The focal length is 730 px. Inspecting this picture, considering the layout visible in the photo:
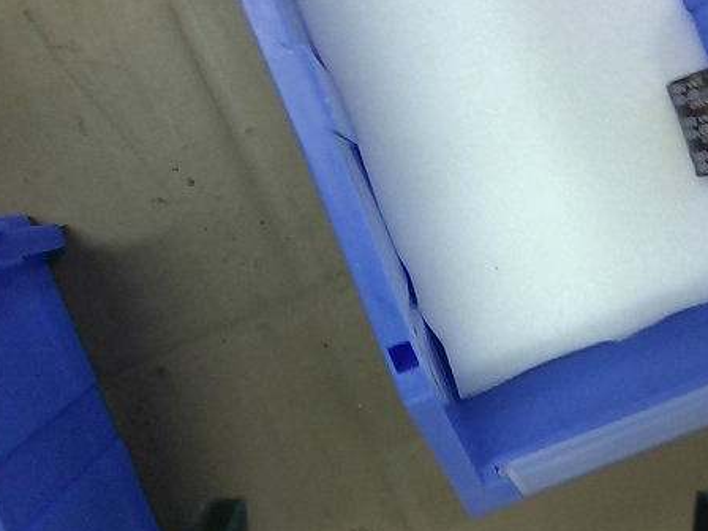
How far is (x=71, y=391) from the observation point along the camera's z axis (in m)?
0.364

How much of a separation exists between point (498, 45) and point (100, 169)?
0.208 metres

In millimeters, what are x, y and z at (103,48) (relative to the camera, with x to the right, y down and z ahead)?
(-124, -108, 372)

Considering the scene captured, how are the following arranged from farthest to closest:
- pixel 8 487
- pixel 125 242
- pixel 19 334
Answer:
pixel 125 242 → pixel 19 334 → pixel 8 487

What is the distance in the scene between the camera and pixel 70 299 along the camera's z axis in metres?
0.391

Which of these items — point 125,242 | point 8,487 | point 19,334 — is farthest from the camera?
point 125,242

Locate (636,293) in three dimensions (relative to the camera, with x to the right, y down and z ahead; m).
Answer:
(0.140, 0.014, 0.353)

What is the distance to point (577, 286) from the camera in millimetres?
354

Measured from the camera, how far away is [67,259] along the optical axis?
0.388 meters

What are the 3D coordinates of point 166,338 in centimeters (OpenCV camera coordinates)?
(-9.7, 3.8, 39.1)

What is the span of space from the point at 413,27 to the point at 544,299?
146 millimetres

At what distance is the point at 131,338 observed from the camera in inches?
15.44

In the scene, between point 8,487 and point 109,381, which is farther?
point 109,381

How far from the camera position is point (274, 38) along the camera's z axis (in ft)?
0.785

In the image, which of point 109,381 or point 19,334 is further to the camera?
point 109,381

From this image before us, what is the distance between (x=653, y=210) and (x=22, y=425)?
0.297 meters

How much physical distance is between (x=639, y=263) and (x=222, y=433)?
9.18 inches

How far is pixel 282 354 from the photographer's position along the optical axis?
390 mm

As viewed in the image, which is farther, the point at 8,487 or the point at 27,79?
the point at 27,79

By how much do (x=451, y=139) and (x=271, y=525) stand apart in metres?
0.227

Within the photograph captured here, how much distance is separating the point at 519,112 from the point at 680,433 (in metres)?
0.163

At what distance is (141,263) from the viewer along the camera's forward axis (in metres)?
0.387

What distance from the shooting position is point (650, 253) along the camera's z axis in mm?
350
